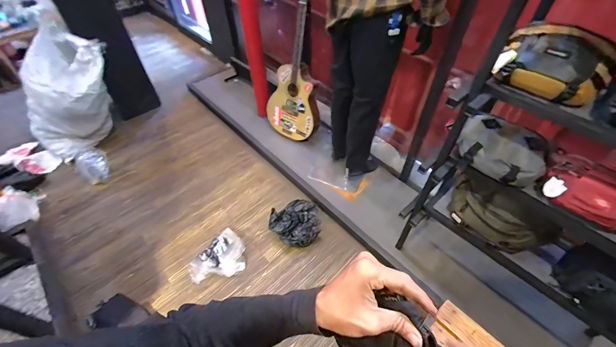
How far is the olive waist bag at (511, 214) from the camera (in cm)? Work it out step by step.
Edges: (455, 186), (552, 242)
Real size ~ 41.3 cm
Size in pixels = sqrt((552 - 455)**2 + (242 - 186)**2) = 112 px
Focal length ~ 290 px
Distance from the camera = focal length * real size / size in pixels = 290 * 41.3 / 112 = 106.9 cm
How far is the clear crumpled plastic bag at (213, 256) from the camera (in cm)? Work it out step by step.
Edges: (194, 283), (240, 238)
Real size ~ 34.7 cm
Size in pixels = sqrt((240 - 194)**2 + (283 - 238)**2) = 64 px
Distance from the camera = focal length * real size / size in pixels = 290 * 34.7 / 64 = 157.2 cm
